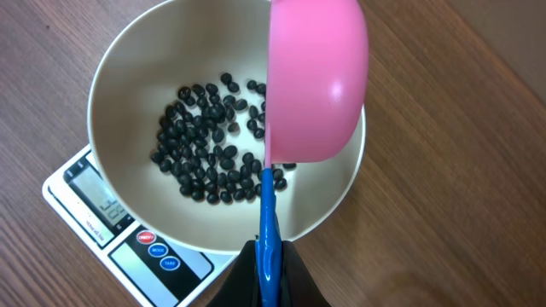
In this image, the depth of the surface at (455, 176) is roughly 12 inches.
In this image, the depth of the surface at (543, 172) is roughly 13 inches.
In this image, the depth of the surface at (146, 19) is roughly 7 inches.
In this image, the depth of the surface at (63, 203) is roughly 9 inches.
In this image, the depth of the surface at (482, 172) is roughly 12 inches.
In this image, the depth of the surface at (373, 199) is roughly 11 inches.
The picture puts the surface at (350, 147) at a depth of 7 inches.
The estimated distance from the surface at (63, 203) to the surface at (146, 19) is 6 inches.
